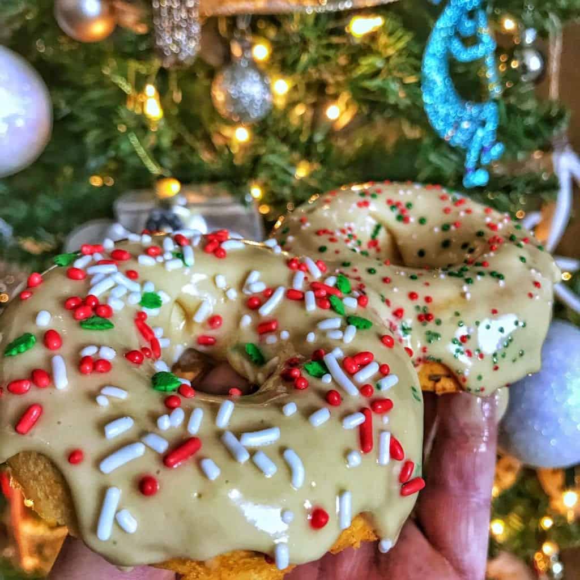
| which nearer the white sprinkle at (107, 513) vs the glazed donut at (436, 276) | The white sprinkle. |
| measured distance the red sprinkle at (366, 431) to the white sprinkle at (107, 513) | 5.1 cm. |
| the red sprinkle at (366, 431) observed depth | 15.7 cm. |
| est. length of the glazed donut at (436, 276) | 6.8 cm. |
